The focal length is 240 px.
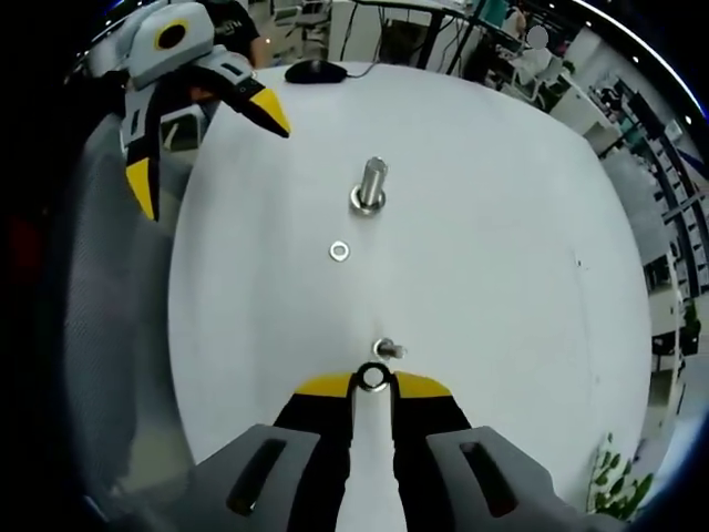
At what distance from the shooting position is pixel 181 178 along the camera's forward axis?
23.3cm

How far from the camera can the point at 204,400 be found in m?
0.169

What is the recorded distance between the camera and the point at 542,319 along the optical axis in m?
0.238

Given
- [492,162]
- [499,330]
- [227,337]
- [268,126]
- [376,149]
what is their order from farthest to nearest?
1. [492,162]
2. [376,149]
3. [499,330]
4. [227,337]
5. [268,126]

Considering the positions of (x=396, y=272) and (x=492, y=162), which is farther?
(x=492, y=162)

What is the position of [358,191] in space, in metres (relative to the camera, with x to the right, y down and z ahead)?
(-0.004, -0.082, 0.231)

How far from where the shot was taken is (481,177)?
28.5 centimetres

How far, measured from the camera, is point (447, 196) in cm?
26.5

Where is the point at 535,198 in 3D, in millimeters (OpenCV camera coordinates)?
(285, -119, 296)

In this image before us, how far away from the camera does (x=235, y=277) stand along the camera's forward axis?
20.8 centimetres

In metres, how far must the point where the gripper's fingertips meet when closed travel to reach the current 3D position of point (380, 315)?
0.093

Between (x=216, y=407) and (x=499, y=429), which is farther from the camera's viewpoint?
(x=499, y=429)

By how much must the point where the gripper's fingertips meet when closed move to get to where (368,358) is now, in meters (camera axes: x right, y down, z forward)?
(0.002, 0.017, 0.077)

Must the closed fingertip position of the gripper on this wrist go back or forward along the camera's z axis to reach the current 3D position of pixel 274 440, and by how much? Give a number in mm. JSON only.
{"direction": "back", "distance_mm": 75}

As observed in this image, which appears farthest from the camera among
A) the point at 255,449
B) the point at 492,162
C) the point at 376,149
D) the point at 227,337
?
the point at 492,162

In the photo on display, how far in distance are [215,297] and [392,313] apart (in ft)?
0.574

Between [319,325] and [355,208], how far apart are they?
122 mm

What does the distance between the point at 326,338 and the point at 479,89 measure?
618 mm

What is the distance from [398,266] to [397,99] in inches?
11.77

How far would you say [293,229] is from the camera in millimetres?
229

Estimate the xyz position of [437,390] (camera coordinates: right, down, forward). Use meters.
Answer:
(0.031, 0.049, 0.084)

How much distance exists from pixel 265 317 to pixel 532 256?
33.4 centimetres

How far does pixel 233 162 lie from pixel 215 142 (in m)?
0.066

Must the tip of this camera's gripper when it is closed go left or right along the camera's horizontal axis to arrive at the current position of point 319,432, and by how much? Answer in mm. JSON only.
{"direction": "left", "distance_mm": 17}

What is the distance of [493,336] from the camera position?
0.731ft

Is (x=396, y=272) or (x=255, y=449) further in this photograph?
(x=396, y=272)

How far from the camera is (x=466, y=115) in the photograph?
33.2 cm
